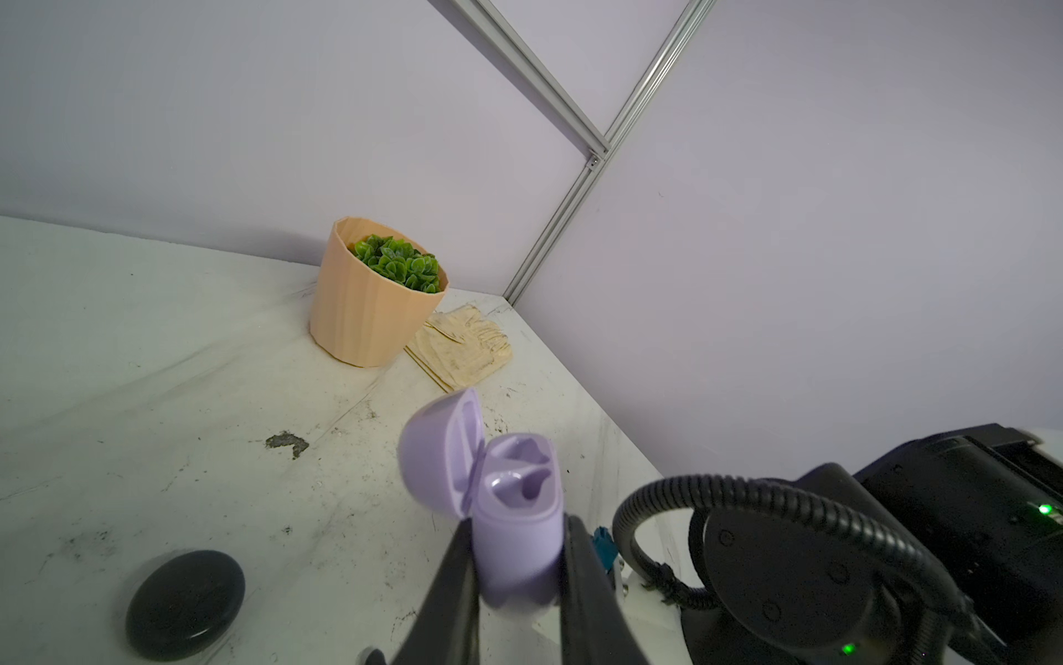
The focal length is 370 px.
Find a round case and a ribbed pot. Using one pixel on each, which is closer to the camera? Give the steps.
Round case: pixel (185, 603), depth ≈ 19.9 cm
Ribbed pot: pixel (369, 322), depth ≈ 39.6 cm
Comparison: 19.9 < 39.6
Answer: round case
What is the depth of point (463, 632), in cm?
6.5
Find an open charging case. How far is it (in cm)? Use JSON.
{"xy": [517, 536], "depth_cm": 7.5}
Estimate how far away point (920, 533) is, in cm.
17.5
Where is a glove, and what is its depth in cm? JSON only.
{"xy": [460, 346], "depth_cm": 60.1}
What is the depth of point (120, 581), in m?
0.206
